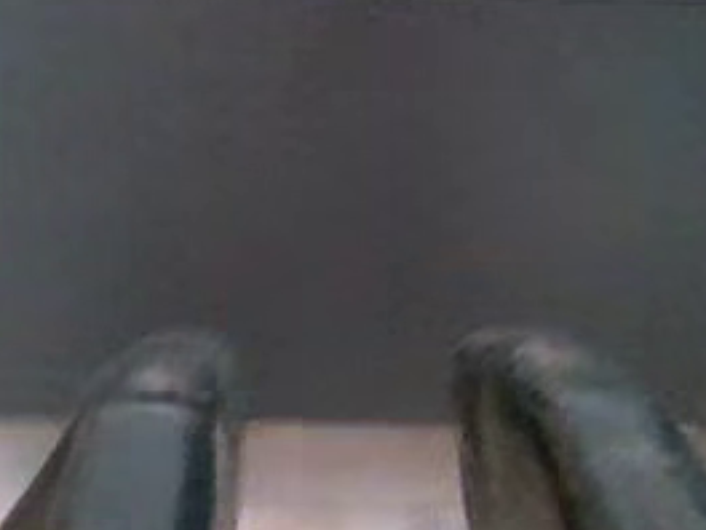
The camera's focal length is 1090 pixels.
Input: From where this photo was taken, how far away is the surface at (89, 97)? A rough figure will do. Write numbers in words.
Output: Twenty-three inches.
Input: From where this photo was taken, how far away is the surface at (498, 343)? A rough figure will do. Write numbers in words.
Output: Three inches.
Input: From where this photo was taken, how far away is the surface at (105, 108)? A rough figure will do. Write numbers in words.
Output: Twenty-three inches.
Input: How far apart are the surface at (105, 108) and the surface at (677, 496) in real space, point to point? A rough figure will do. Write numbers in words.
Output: Twenty-two inches.
